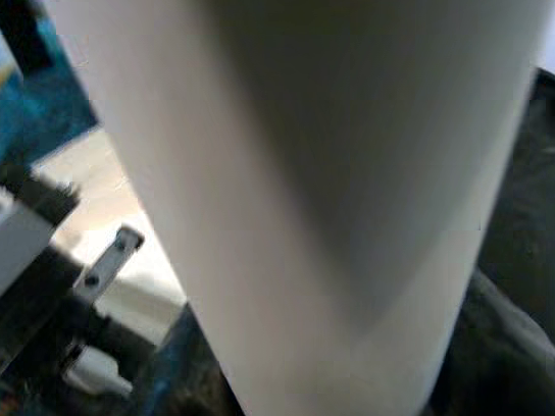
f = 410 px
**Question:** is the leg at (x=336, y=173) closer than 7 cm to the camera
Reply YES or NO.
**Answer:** YES

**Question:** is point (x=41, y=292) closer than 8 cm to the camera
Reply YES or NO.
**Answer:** NO

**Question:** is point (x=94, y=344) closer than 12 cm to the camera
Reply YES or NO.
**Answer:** NO

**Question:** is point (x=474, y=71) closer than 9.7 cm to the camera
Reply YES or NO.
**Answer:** YES

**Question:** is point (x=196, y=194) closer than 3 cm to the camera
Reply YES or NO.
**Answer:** NO

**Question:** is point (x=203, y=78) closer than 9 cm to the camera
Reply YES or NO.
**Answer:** YES

